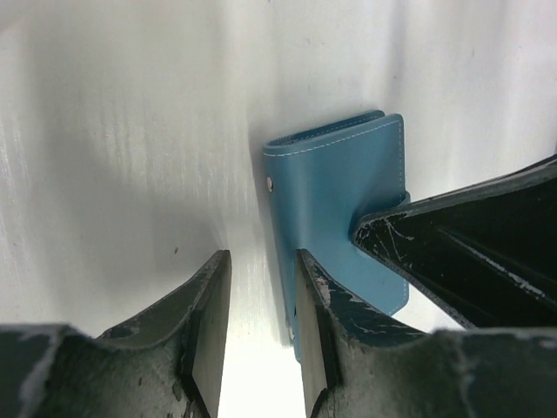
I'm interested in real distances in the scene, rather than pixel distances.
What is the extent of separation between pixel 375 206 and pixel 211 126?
8.4cm

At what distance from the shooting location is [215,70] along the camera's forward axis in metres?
0.134

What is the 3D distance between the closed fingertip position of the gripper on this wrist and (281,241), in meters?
0.013

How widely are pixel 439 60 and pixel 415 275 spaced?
0.133m

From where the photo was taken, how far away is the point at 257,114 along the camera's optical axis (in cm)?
14.9

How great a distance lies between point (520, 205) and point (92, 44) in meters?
0.141

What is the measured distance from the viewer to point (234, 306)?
161 millimetres

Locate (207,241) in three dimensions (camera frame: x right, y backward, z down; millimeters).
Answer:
(-28, -146, 13)

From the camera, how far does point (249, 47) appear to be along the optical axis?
141 mm

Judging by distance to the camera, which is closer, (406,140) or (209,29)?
(209,29)

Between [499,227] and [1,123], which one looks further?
[499,227]

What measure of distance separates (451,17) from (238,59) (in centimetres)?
14.3

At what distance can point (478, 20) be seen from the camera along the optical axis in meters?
0.228

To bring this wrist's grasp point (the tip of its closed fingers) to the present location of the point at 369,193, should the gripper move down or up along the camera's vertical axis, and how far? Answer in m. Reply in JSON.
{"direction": "up", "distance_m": 0.026}

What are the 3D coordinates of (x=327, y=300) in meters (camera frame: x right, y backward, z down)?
(0.012, -0.091, 0.022)

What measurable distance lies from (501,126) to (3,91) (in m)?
0.294

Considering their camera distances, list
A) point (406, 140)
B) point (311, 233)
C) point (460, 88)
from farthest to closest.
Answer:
point (460, 88) > point (406, 140) > point (311, 233)

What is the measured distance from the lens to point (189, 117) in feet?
0.432

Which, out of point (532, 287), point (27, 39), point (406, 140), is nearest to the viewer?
point (27, 39)

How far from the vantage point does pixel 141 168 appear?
0.125 m

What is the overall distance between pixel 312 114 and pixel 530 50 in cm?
21.4

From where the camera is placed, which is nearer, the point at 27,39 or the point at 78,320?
the point at 27,39

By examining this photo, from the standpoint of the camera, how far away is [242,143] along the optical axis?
0.147 metres

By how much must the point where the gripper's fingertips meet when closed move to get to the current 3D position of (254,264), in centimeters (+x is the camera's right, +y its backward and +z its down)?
(-0.4, -1.4, 0.5)

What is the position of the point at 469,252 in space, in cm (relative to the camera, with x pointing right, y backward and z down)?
(6.7, -13.4, 1.5)

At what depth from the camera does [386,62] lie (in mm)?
187

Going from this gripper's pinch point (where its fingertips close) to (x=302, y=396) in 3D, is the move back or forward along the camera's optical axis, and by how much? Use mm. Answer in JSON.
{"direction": "forward", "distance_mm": 52}
